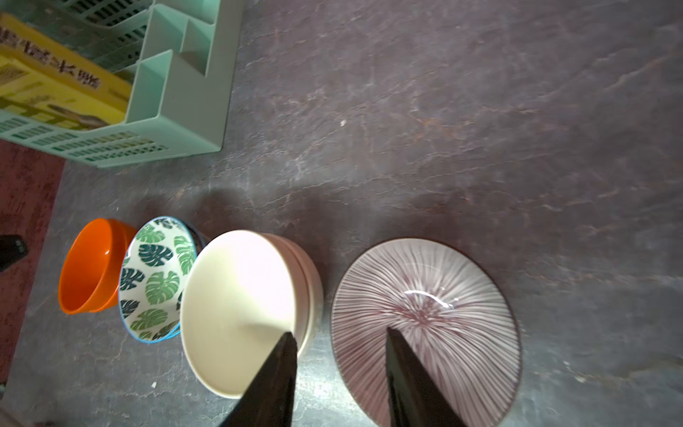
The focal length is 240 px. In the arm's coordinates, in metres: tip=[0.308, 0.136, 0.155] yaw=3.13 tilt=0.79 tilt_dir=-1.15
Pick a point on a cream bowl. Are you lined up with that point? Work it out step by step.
Cream bowl: at (245, 295)
Spot straight below the gripper: (390, 308)
Offset right in the image ~ -0.135 m
Offset up in the image ~ 0.004 m
Image right, in the arm's axes = (cos(yaw), sin(yaw)) = (cos(3.13), sin(3.13)) = (-1.000, 0.012)
Image up, in the arm's axes = (-sin(yaw), cos(yaw)) = (-0.012, -1.000)
Move = offset right * image right + offset up * image up = -0.135 * (-1.000, 0.012) + 0.004 * (-0.012, -1.000) = (0.135, -0.006) m
New position = tip + move = (0.308, 0.136) + (0.135, -0.006) = (0.443, 0.130) m
Length of the move = sqrt(0.135**2 + (-0.006)**2) = 0.135 m
Lined up (within 0.02 m)? 0.135 >= 0.02, so no
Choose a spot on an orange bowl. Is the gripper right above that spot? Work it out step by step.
Orange bowl: at (91, 269)
Spot straight below the gripper: (390, 308)
Offset right in the image ~ -0.412 m
Offset up in the image ~ 0.025 m
Image right, in the arm's axes = (cos(yaw), sin(yaw)) = (cos(3.13), sin(3.13)) = (-1.000, 0.012)
Image up, in the arm's axes = (-sin(yaw), cos(yaw)) = (-0.012, -1.000)
Move = offset right * image right + offset up * image up = -0.412 * (-1.000, 0.012) + 0.025 * (-0.012, -1.000) = (0.412, -0.030) m
New position = tip + move = (0.308, 0.136) + (0.412, -0.030) = (0.720, 0.106) m
Length of the move = sqrt(0.412**2 + (-0.030)**2) = 0.413 m
Lined up (within 0.02 m)? 0.413 >= 0.02, so no
